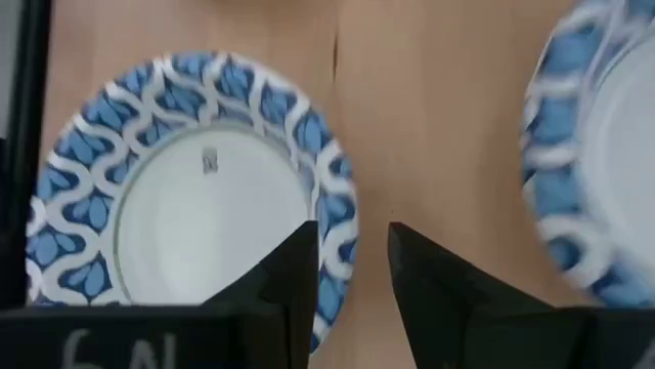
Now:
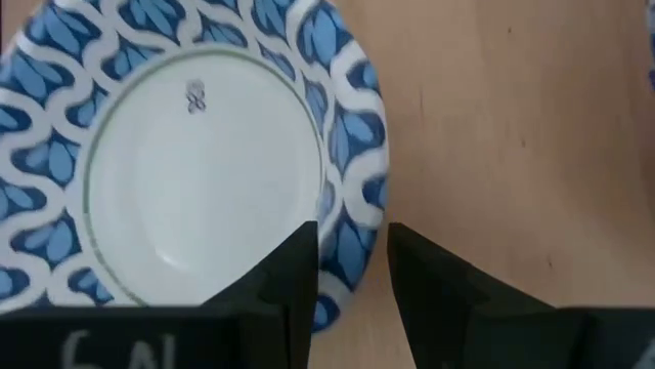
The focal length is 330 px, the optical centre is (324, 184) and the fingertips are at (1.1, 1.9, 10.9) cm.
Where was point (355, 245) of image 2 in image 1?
[330, 294]
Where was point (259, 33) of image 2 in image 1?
[264, 121]
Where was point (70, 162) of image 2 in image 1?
[104, 212]
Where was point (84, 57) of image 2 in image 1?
[123, 131]
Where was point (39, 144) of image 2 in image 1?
[83, 198]
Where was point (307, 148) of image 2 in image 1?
[296, 202]
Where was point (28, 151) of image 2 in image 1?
[74, 205]
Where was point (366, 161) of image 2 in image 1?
[341, 229]
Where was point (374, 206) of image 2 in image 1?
[346, 263]
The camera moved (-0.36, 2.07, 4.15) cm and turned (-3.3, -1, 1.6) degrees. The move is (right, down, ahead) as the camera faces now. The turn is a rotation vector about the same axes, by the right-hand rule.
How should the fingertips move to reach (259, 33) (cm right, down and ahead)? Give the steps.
In image 1: (264, 121)
Lens distortion: small
Without the rotation = (264, 121) rotated by (3.3, 1, -1.6) degrees = (267, 103)
Disparity in y = 103 - 33 = 70 px
Pixels from centre = 103 - 184 = -81 px
Depth = (focal length * move down - pixels from centre * move ahead) / disparity = (330 * 2.07 - (-81) * 4.15) / 70 = (683.1 - (-336.15)) / 70 = 1019.25 / 70 = 14.6 cm
Right of the camera = (x - centre x) * depth / focal length = (259 - 324) * 14.6 / 330 = -2.9 cm
Down from the camera = (y - centre y) * depth / focal length = (33 - 184) * 14.6 / 330 = -6.7 cm
From the fingertips = (right, down, depth) - fingertips = (-2.9, -6.7, 14.6) - (1.1, 1.9, 10.9) = (-4.0, -8.6, 3.7) cm
Between the fingers? no
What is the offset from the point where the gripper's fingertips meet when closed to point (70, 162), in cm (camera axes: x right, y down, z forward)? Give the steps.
In image 1: (104, 212)
Lens distortion: small
Without the rotation = (104, 212) rotated by (3.3, 1, -1.6) degrees = (114, 199)
Disparity in x = 114 - 70 = 44 px
Pixels from centre = 114 - 324 = -210 px
Depth = (focal length * move right - pixels from centre * move ahead) / disparity = (330 * (-0.36) - (-210) * 4.15) / 44 = (-118.8 - (-871.5)) / 44 = 752.7 / 44 = 17.1 cm
Right of the camera: about -13.4 cm
Down from the camera: about -1.2 cm
From the fingertips = (right, down, depth) - fingertips = (-13.4, -1.2, 17.1) - (1.1, 1.9, 10.9) = (-14.5, -3.1, 6.2) cm
Between the fingers? no
